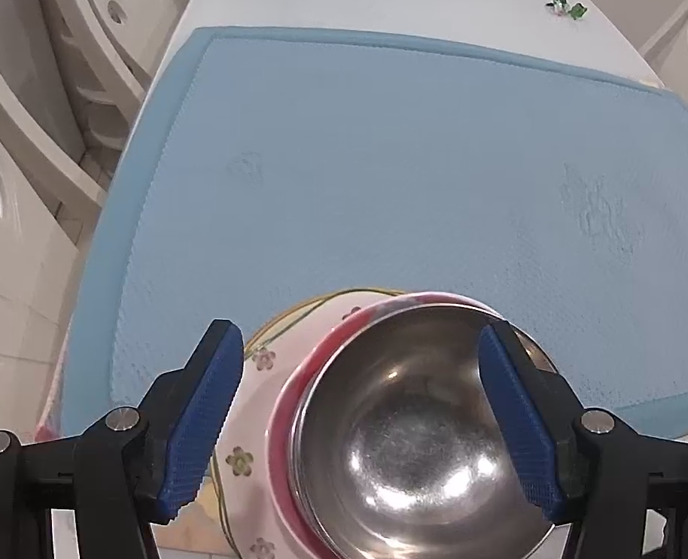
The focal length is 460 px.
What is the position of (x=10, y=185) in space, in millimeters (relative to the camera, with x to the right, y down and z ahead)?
(-303, -72, 330)

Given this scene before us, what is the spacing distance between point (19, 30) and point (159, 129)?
0.86 metres

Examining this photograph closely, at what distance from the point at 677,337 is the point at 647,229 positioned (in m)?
0.12

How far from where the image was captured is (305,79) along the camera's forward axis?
0.44 metres

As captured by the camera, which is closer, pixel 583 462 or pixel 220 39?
pixel 583 462

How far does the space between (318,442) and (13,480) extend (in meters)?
0.11

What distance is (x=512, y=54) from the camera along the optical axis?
51.4 centimetres

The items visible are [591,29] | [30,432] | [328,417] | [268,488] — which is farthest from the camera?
[591,29]

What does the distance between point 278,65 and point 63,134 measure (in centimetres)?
104.1

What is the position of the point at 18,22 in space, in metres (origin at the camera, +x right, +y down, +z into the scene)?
(-0.796, -0.574, 0.769)

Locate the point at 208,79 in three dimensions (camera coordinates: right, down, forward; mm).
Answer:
(-142, -202, 427)

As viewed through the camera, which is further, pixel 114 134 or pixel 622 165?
pixel 114 134

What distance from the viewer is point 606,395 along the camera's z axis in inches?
11.59

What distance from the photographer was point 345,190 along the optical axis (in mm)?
371

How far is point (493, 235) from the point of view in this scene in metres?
0.36

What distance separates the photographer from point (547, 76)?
0.50 metres

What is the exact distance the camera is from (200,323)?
29.8 centimetres

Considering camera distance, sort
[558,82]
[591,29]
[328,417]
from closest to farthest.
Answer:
[328,417], [558,82], [591,29]

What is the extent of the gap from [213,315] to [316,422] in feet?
0.56

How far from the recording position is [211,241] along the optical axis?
1.089 ft

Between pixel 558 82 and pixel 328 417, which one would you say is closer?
pixel 328 417

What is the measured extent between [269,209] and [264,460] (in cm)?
19.9

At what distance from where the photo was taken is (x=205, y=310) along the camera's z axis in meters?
0.30
